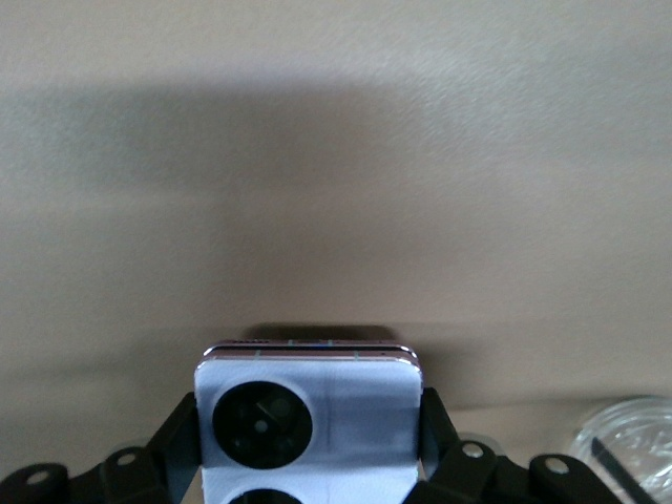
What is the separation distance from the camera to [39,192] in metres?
0.133

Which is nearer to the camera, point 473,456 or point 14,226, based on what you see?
point 473,456

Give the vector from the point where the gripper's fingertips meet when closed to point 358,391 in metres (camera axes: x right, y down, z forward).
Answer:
(0.017, -0.015, -0.033)

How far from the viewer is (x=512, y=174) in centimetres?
13.1

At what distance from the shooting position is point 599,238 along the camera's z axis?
13.7 centimetres

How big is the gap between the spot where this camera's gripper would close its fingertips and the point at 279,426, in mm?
34

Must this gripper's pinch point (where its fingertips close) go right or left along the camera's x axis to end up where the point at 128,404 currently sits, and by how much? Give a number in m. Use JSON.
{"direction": "left", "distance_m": 0.072}

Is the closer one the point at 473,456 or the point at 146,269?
the point at 473,456

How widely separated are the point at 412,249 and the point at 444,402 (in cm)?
6.5

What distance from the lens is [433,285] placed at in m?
0.143

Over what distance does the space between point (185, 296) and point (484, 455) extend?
107mm

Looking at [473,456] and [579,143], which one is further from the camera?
[579,143]

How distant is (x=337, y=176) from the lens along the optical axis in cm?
13.1

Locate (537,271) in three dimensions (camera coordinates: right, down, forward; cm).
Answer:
(6.9, 0.6, 14.1)

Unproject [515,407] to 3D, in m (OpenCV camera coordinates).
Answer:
(0.070, 0.061, 0.159)

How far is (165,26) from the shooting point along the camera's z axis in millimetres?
117

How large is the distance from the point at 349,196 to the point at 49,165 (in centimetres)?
9.7

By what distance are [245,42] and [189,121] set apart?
1.14 inches

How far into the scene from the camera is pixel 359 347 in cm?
13.9

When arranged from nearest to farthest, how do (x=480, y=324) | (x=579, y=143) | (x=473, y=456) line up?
(x=473, y=456) < (x=579, y=143) < (x=480, y=324)

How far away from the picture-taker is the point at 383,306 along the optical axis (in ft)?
0.477

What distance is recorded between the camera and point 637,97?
0.404ft

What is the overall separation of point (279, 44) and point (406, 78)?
3.9 centimetres

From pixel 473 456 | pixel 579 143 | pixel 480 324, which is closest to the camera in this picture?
pixel 473 456

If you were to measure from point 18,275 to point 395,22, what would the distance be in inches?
5.97

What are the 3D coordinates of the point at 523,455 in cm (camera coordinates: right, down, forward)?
(7.7, 8.4, 16.7)
